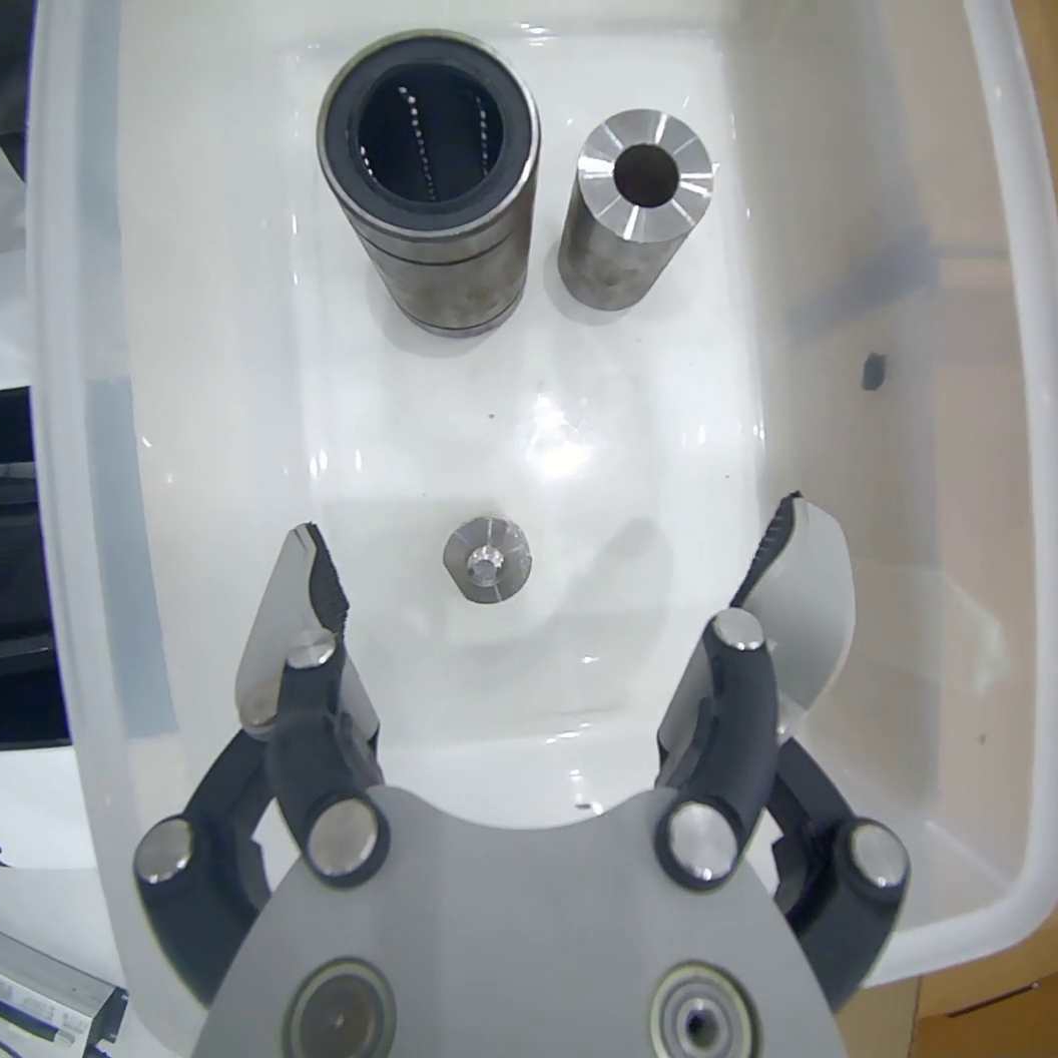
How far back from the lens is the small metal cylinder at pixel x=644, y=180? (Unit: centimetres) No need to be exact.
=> Around 13 cm.
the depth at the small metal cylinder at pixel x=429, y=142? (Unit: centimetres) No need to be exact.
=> Around 13 cm.
